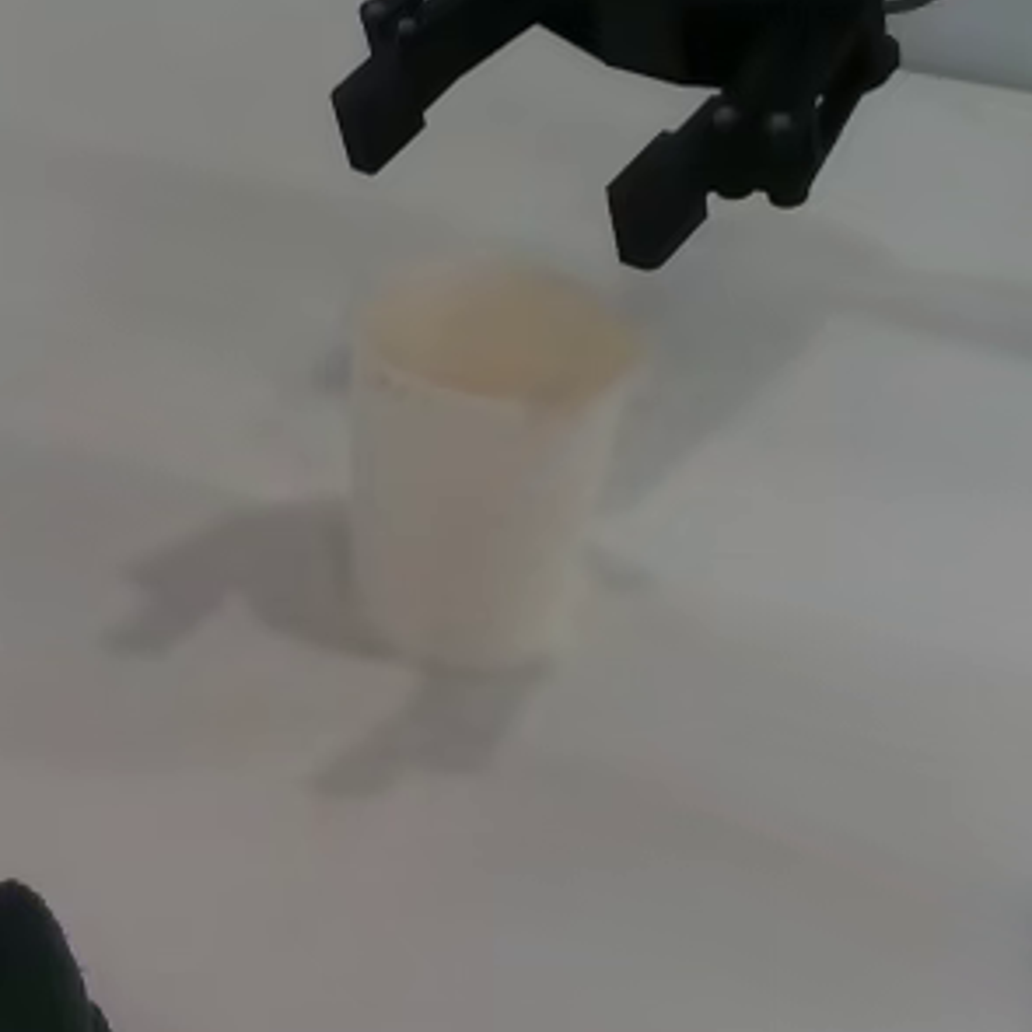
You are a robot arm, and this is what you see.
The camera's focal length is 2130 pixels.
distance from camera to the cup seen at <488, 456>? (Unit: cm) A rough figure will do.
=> 48 centimeters.
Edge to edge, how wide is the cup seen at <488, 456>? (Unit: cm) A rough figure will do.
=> 6 centimeters.
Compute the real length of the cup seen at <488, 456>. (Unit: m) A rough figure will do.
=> 0.10 meters.
